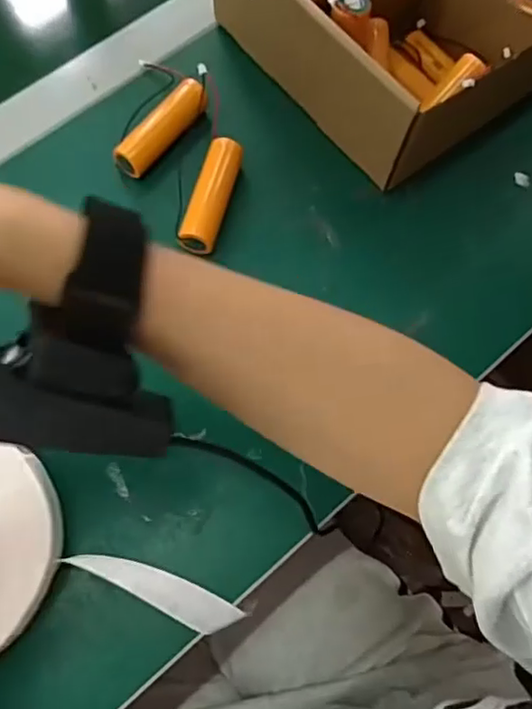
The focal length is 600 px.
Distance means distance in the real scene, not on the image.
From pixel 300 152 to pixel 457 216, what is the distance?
4.24 inches

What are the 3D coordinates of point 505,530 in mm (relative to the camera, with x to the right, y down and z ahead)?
(83, 62, 212)

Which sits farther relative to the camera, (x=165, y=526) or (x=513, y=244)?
(x=513, y=244)

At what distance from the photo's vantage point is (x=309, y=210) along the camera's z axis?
0.376 metres

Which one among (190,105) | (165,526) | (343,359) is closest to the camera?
(343,359)

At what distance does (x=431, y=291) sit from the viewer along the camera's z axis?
369mm

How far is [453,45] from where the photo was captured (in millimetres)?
397

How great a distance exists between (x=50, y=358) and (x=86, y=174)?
22.9 centimetres

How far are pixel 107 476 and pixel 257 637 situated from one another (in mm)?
215

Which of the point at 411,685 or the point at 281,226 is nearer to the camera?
the point at 281,226

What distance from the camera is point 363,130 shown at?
1.202ft

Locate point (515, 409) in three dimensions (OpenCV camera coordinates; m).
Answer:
(0.095, 0.021, 0.234)

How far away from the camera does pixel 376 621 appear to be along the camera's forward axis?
45.7 centimetres

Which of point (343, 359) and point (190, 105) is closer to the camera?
point (343, 359)

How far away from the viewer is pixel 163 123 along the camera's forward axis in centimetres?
36.6

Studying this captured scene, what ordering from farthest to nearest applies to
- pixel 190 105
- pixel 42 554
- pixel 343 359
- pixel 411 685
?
pixel 411 685 > pixel 190 105 > pixel 42 554 > pixel 343 359

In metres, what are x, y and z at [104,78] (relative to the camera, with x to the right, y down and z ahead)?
(-0.112, -0.191, 0.409)

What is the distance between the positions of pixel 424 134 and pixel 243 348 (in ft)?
0.663

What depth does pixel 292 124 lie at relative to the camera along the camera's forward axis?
1.313 feet

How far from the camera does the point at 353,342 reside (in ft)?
0.766

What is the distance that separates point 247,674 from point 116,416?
0.332 meters

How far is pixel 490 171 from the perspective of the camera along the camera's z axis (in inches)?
15.57

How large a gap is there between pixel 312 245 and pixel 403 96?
0.314 feet
